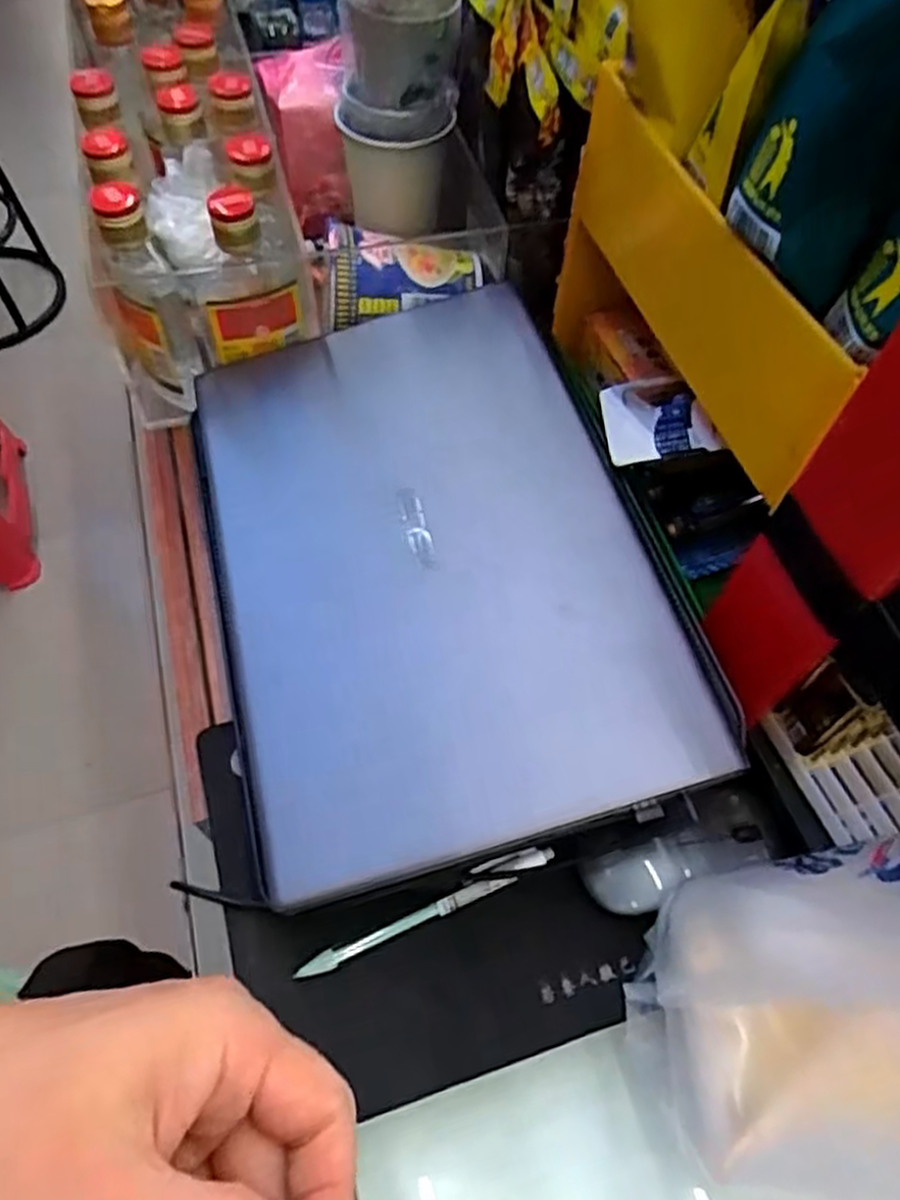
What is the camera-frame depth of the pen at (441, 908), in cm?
39.7
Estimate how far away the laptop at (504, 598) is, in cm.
44.1
